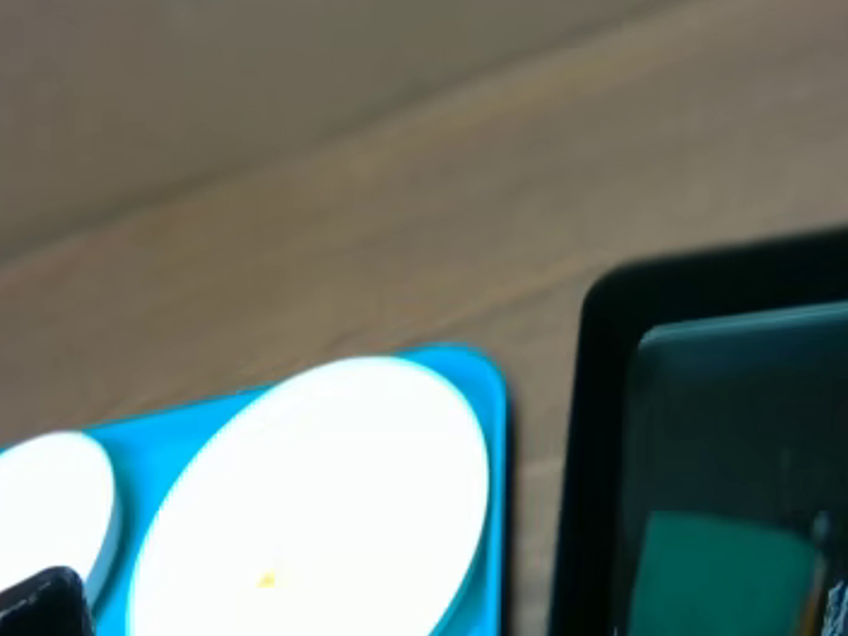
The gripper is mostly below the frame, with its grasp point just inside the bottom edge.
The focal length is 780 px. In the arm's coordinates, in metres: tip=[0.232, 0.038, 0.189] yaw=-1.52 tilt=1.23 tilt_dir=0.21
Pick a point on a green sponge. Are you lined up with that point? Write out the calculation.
Green sponge: pixel (726, 589)
Spot straight below the gripper: below the image
Offset right in the image ≈ 0.020 m
Offset up in the image ≈ 0.073 m
Image right, in the arm's axes = (cos(yaw), sin(yaw)) = (cos(-1.52), sin(-1.52)) = (0.051, -0.999)
Image up, in the arm's axes = (-sin(yaw), cos(yaw)) = (0.999, 0.051)
Move = offset right × image right + offset up × image up = 0.020 × (0.051, -0.999) + 0.073 × (0.999, 0.051) = (0.074, -0.016) m
Goal = tip + move = (0.232, 0.038) + (0.074, -0.016) = (0.306, 0.022) m
Length of the move = √(0.074² + (-0.016)²) = 0.076 m
Lined up (within 0.02 m)? 0.076 ≥ 0.02, so no
